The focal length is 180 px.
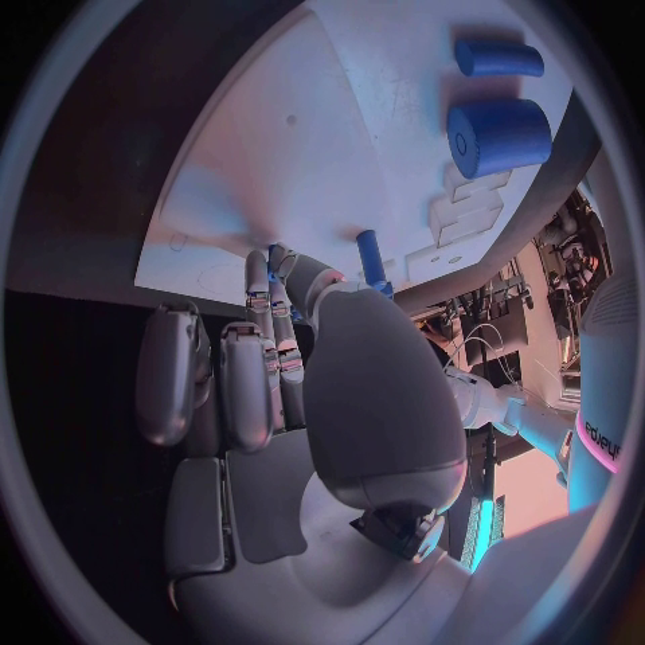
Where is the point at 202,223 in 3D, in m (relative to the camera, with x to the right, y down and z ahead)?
(-0.070, -0.048, 0.091)

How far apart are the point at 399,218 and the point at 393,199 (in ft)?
0.084

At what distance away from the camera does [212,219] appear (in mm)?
92

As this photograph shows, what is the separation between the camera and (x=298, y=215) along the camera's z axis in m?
0.114

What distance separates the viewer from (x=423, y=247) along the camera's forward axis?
0.196m

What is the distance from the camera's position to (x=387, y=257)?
0.207 metres

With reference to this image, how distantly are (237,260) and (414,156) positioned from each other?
155 millimetres

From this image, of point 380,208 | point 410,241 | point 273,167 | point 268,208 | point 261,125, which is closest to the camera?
point 261,125

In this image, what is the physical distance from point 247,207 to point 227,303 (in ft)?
0.546

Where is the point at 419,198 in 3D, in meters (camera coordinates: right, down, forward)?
(0.083, -0.080, 0.119)

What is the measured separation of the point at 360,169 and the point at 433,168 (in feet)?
0.187

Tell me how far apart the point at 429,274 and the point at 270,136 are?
312 millimetres

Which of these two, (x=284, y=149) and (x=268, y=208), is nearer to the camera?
(x=284, y=149)

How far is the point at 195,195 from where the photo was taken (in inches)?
2.86

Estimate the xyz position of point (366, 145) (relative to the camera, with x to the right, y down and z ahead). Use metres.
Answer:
(0.026, -0.074, 0.075)

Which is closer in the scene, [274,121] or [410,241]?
[274,121]

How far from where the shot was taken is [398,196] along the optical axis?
117 millimetres

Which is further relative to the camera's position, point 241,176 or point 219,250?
point 219,250

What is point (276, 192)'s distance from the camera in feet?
0.300

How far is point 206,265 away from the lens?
14.7 centimetres

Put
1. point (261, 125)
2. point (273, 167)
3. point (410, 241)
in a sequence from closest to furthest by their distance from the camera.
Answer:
point (261, 125) → point (273, 167) → point (410, 241)

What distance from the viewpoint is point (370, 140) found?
74 mm

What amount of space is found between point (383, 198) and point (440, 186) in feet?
0.167
